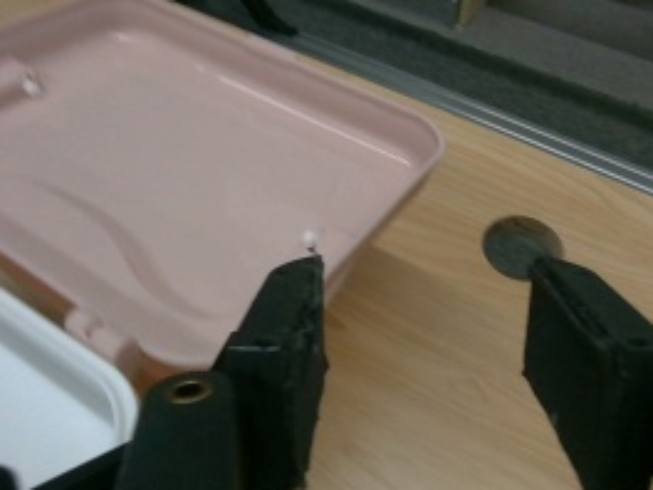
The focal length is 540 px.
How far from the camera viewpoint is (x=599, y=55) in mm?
1359

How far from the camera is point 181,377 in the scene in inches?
2.78

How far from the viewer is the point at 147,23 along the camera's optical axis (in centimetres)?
31.0

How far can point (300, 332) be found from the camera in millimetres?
76

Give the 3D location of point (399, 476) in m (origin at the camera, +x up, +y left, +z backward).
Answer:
(-0.107, -0.034, -0.243)

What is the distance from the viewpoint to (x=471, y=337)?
0.282 meters

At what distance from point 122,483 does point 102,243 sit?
17.1 centimetres

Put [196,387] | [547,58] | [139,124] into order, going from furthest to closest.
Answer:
[547,58] → [139,124] → [196,387]

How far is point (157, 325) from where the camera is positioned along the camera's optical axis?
0.591ft

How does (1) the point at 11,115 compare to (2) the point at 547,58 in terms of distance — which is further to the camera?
(2) the point at 547,58

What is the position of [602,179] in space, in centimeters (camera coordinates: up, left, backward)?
(4.4, -18.5, -34.4)

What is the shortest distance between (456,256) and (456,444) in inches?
4.38

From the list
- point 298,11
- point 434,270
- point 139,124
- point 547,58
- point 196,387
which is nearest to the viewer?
point 196,387

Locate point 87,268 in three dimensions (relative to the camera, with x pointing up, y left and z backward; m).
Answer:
(-0.009, 0.084, -0.199)

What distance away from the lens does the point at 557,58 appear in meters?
1.361

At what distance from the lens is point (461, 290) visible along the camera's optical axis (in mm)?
299

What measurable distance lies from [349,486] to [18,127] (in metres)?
0.225

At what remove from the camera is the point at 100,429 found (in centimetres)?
16.7

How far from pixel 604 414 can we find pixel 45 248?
195 mm

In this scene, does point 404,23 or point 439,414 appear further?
point 404,23

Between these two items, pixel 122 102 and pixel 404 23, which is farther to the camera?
pixel 404 23

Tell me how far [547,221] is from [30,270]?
27.5cm
